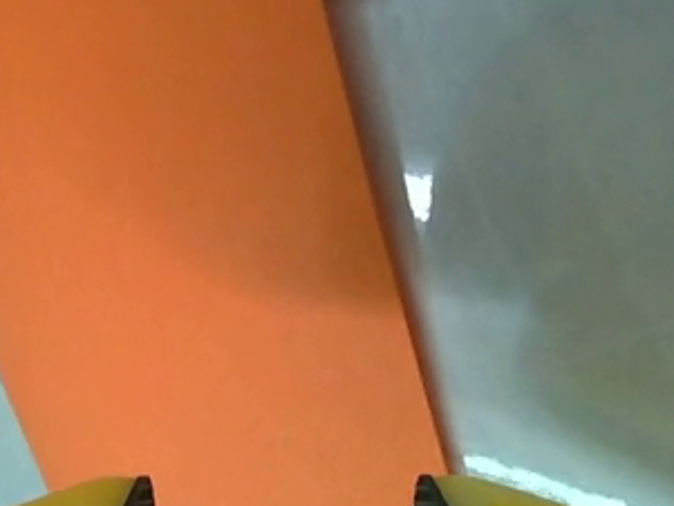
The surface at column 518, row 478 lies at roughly 110 mm from the camera.
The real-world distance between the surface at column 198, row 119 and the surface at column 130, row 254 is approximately 30 mm.
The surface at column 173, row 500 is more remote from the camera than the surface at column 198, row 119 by 49 mm.
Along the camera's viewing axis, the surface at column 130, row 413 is 152 mm out.
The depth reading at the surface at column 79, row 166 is 127 mm.
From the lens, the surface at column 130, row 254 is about 130 mm away.
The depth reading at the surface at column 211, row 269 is 121 mm.
